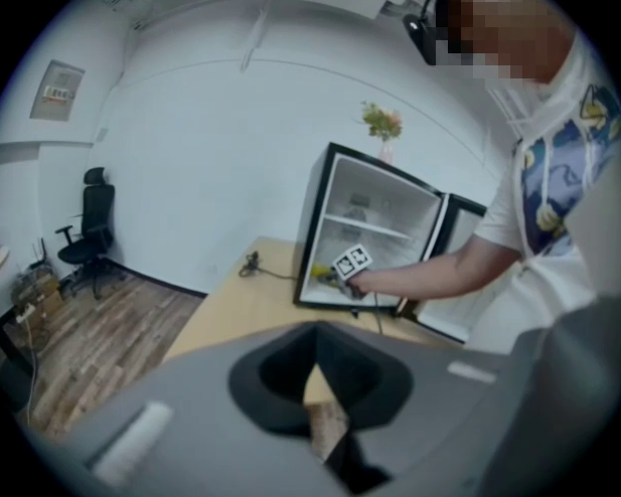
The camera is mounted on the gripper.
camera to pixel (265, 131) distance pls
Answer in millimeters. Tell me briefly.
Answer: About 891 millimetres from the camera.
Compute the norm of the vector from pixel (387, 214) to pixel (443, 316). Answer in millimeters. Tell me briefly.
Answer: 452 millimetres
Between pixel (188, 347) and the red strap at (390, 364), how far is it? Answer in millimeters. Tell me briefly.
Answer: I can't spot any red strap.
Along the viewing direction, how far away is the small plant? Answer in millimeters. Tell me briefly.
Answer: It's about 434 millimetres away.
